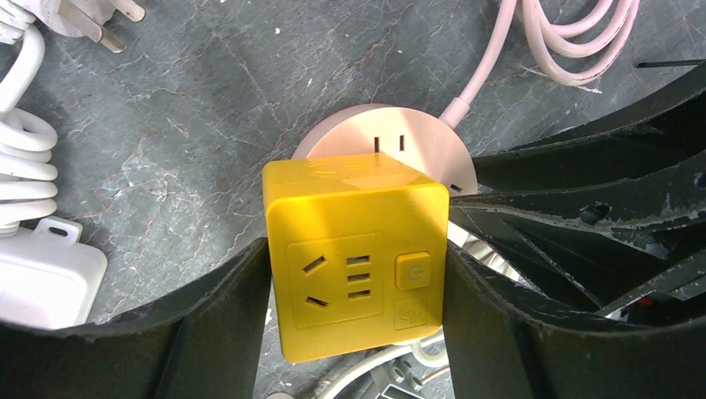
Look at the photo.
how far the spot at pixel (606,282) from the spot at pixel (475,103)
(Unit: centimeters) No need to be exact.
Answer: 12 centimeters
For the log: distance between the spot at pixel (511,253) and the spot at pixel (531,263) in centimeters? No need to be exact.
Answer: 1 centimeter
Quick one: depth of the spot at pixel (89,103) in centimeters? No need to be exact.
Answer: 16 centimeters
